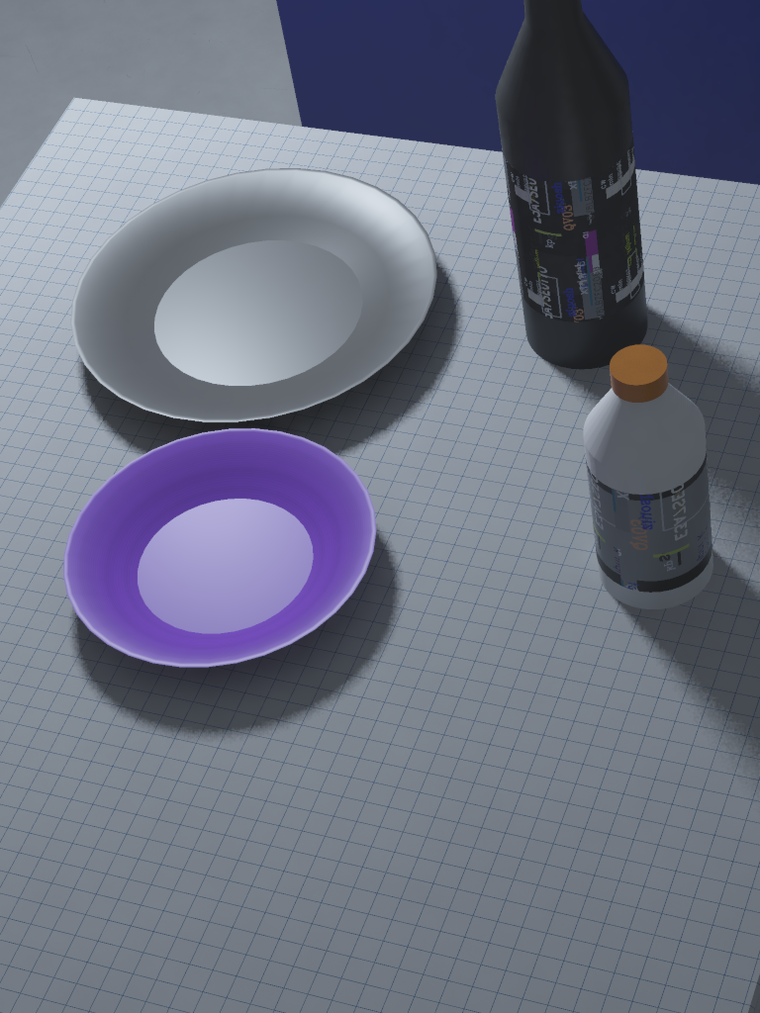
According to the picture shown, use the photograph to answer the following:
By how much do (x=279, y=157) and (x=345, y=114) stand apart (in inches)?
19.52

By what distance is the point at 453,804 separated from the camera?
1314 mm

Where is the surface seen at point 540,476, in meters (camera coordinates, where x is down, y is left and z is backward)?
(-0.018, -0.095, -1.465)

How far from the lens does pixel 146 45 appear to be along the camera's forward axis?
2.853 m

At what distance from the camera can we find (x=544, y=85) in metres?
1.376

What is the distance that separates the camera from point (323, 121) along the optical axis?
7.214 ft

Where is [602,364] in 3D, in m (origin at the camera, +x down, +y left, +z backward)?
(-0.087, -0.136, -1.518)

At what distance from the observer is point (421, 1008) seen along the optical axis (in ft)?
4.044

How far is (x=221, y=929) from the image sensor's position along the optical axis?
1.281 meters

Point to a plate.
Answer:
(219, 547)

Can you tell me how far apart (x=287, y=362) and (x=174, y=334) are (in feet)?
0.270

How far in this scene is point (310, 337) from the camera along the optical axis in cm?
156.8

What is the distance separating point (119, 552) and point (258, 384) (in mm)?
156

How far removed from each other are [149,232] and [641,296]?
341mm

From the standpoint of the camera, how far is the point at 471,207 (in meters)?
1.637

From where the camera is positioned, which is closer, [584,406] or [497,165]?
[584,406]

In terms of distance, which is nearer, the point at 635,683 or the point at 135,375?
the point at 635,683

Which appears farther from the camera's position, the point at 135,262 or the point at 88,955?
the point at 135,262
